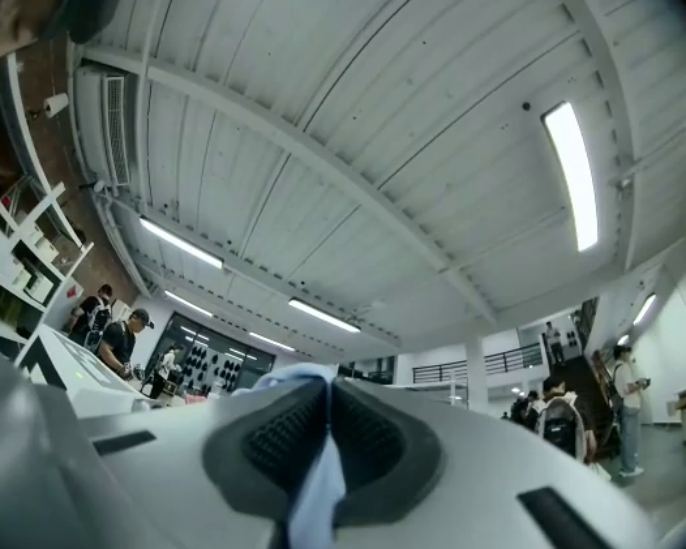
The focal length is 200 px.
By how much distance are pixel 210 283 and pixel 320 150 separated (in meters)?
3.50

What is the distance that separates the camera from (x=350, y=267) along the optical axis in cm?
243.0

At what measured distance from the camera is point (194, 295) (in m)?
3.66

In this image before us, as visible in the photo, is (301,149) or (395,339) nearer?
(301,149)

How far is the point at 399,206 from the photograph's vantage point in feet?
5.42

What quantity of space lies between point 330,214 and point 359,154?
641 mm

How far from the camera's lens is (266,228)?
2118 millimetres

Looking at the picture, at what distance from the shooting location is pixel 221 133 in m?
1.29

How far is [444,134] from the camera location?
112.6 centimetres

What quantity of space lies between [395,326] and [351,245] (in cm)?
211.6

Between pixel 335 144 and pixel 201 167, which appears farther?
pixel 201 167

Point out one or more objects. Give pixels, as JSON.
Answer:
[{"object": "blue strip", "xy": [314, 500]}]

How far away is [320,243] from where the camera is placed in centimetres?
217.6

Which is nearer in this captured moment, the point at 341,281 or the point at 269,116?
the point at 269,116

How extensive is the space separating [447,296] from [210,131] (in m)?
3.26

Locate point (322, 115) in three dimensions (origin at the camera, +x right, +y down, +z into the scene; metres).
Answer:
(-0.130, -1.110, 1.158)

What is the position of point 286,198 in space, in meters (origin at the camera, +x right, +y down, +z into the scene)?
(-0.538, -0.728, 1.775)

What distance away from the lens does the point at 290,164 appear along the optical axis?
1499 millimetres
